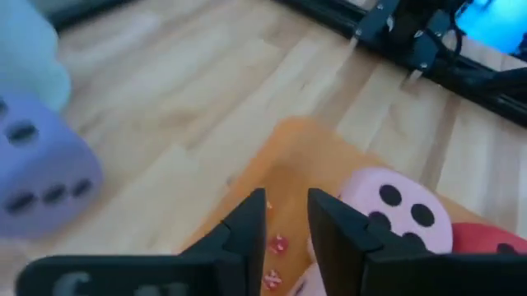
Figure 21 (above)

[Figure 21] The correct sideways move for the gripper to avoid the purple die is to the right.
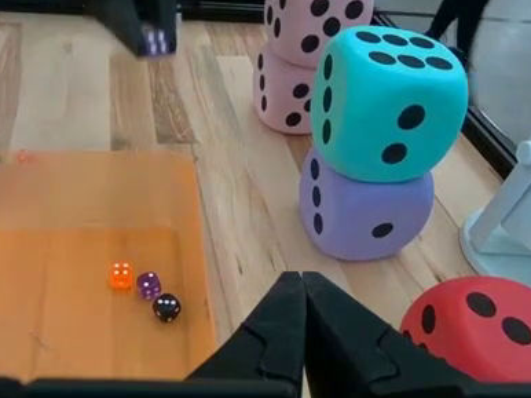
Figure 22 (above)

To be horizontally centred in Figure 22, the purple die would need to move left.
